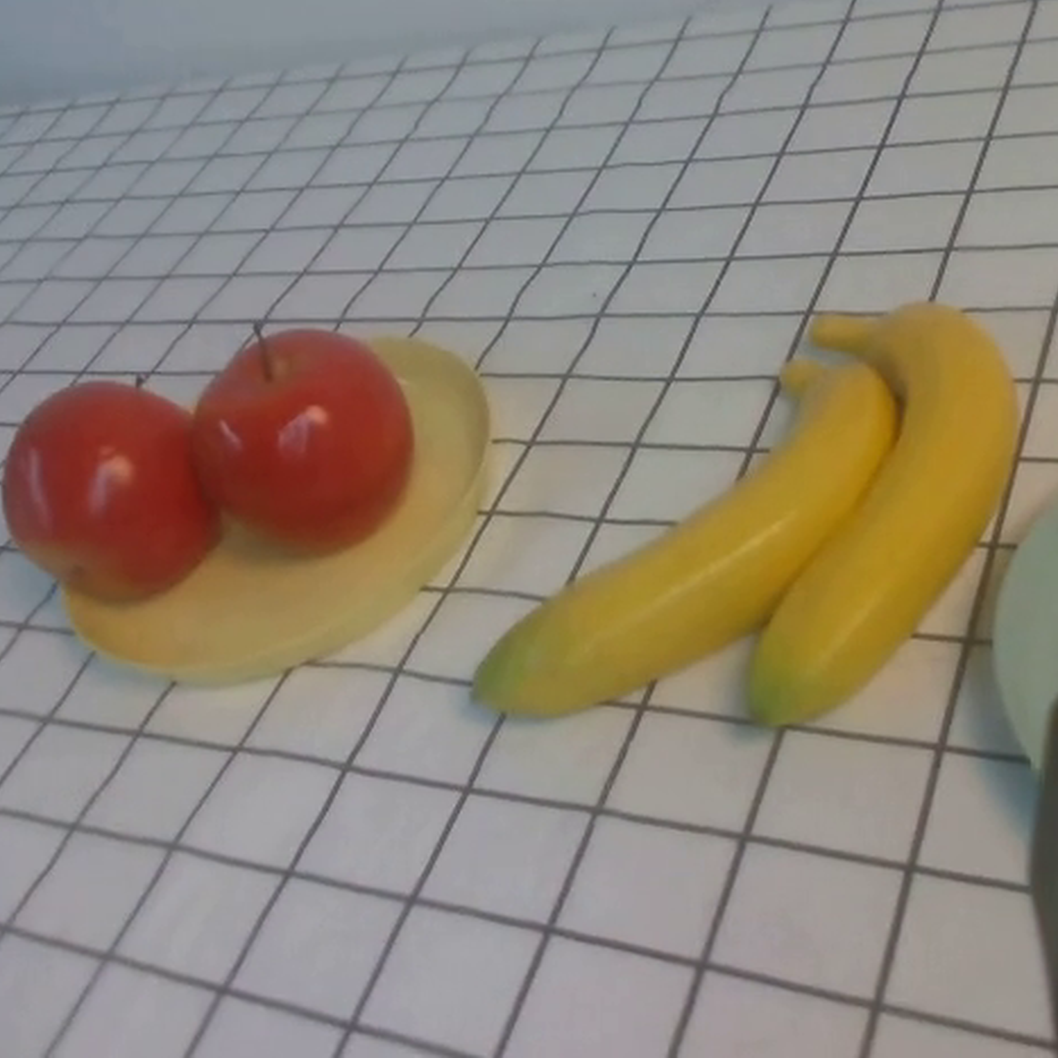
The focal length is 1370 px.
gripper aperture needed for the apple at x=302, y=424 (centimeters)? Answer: roughly 8 cm
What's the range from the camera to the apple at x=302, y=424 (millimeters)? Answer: roughly 498 mm
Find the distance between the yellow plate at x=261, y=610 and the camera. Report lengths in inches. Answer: roughly 21 in
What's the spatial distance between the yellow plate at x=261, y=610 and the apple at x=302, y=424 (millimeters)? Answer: roughly 88 mm
